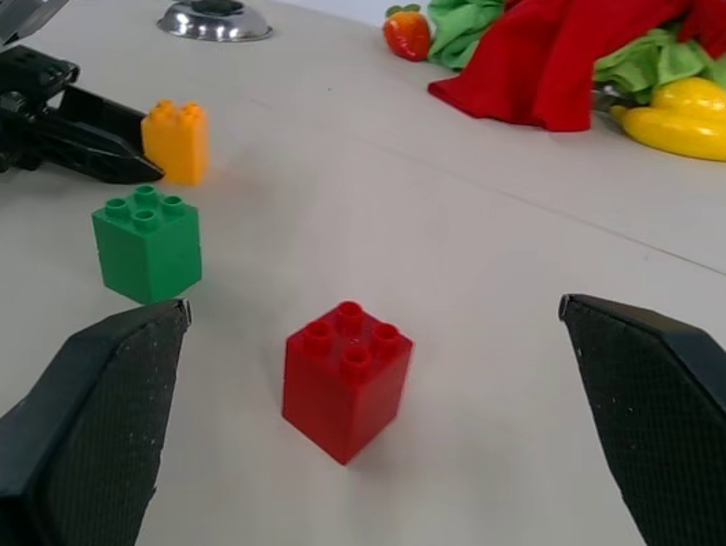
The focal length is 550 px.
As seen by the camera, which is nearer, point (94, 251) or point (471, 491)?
point (471, 491)

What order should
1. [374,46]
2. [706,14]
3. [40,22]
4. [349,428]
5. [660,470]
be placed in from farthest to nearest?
[374,46] → [706,14] → [40,22] → [349,428] → [660,470]

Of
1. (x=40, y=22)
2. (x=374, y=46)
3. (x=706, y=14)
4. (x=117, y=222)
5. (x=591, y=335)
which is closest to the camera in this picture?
(x=591, y=335)

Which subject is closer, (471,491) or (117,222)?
(471,491)

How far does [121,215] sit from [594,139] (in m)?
0.415

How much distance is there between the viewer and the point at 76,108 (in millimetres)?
320

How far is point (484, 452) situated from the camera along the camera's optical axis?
0.195 meters

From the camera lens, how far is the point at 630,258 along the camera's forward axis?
0.319 metres

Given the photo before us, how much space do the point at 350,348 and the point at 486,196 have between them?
0.740 ft

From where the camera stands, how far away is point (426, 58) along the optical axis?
2.123 feet

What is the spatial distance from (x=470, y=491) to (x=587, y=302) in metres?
0.109

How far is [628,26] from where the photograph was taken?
492mm

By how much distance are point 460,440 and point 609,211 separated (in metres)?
0.239

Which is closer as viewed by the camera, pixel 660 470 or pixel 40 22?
pixel 660 470

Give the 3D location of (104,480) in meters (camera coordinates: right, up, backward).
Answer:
(-0.032, -0.026, -0.066)

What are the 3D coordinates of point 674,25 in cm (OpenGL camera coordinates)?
(29.3, 23.3, -50.9)

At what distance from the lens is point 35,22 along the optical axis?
27.1cm

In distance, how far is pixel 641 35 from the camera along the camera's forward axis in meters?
0.503

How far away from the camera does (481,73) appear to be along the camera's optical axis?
51.1 cm

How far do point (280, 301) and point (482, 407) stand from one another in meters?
0.102

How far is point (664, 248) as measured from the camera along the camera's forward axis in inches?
13.10

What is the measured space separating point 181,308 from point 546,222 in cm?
29.5

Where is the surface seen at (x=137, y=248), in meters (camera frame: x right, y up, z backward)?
(-0.094, 0.010, -0.223)
